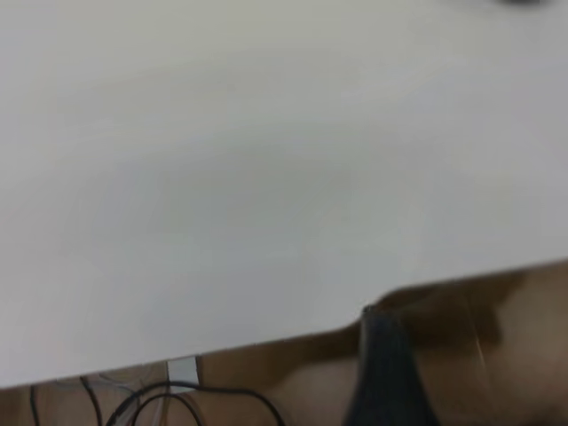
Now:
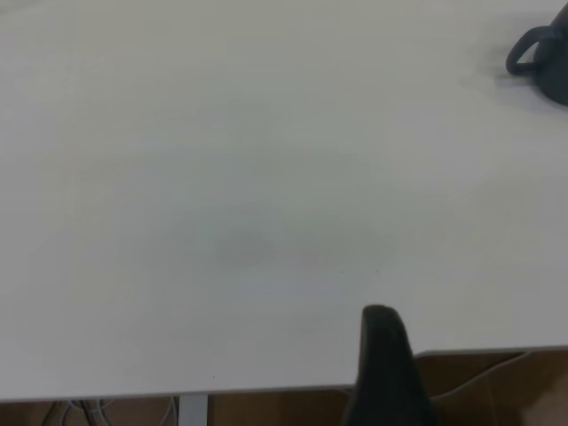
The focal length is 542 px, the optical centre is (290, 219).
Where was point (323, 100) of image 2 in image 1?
[268, 33]
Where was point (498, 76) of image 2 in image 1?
out of view
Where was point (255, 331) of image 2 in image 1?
[225, 291]
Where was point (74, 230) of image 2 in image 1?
[17, 208]
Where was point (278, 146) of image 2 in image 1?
[225, 91]
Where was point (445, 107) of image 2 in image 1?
[399, 28]
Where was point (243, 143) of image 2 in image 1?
[187, 91]
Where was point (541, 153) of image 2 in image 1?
[501, 68]
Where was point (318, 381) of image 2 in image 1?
[294, 333]
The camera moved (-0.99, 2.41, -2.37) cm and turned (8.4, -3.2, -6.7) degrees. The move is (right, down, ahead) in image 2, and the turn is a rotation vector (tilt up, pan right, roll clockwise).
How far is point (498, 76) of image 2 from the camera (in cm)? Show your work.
Match in image 1: out of view, so can't triangulate
Depth ≈ 57.9 cm
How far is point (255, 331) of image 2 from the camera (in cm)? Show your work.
Match in image 1: (225, 291)
Lens distortion: small
With the camera's turn undone = (225, 291) rotated by (-8.4, 3.2, 6.7) degrees = (241, 367)
Shift in y = 367 - 331 = 36 px
Pixels from centre = 367 - 219 = 148 px
Depth = (focal length * move down - pixels from centre * move ahead) / shift = (542 * 2.41 - 148 * (-2.37)) / 36 = (1306.22 - (-350.76)) / 36 = 1656.98 / 36 = 46.0 cm
